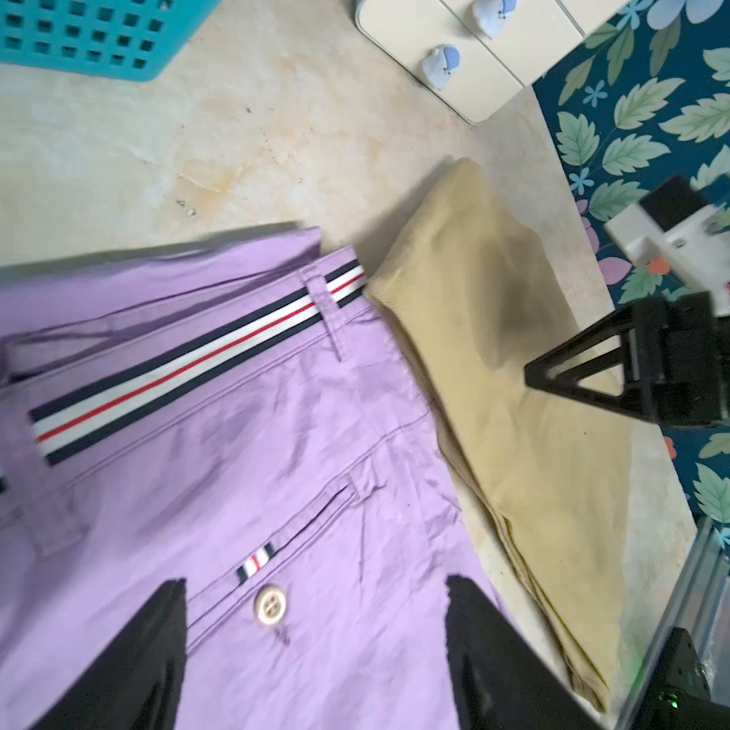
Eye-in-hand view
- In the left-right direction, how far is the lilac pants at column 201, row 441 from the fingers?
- 2.2 inches to the left
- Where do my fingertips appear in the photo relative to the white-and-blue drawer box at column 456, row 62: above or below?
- below
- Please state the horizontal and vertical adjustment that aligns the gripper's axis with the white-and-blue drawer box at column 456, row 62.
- 4.5 inches to the right / 5.9 inches up
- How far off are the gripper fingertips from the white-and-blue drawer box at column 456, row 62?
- 16.6 inches
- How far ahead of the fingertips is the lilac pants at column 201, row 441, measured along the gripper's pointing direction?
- 3.2 inches
